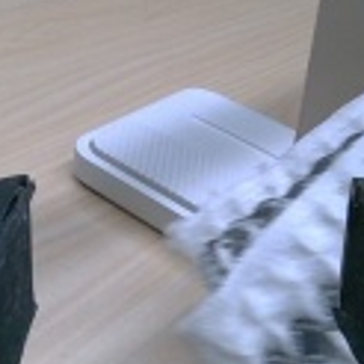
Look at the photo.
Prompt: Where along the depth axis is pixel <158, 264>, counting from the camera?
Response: 0.278 m.

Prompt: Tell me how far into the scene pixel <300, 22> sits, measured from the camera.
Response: 0.560 m.

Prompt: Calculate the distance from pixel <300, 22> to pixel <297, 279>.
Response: 0.441 m.

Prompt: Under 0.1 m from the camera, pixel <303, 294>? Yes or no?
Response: No.

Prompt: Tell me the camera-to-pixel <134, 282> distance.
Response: 0.266 m.

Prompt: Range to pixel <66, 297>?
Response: 0.253 m.

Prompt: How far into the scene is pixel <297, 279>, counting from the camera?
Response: 0.155 m.

